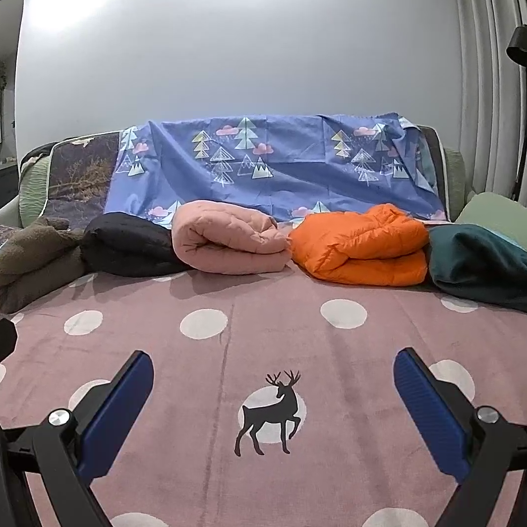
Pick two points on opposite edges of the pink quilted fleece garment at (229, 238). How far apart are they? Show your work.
Actual size ~ 21.1 cm
Edge pixels: (171, 233), (288, 244)
Size in pixels = sqrt((288 - 171)**2 + (244 - 233)**2) = 118 px
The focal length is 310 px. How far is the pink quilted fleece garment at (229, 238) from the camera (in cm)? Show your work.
Depth = focal length * actual size / size in pixels = 310 * 21.1 / 118 = 55.4 cm
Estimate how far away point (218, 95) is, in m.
1.287
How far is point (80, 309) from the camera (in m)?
0.444
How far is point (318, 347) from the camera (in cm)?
37.1
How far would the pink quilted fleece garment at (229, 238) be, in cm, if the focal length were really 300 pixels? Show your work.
Depth = focal length * actual size / size in pixels = 300 * 21.1 / 118 = 53.6 cm
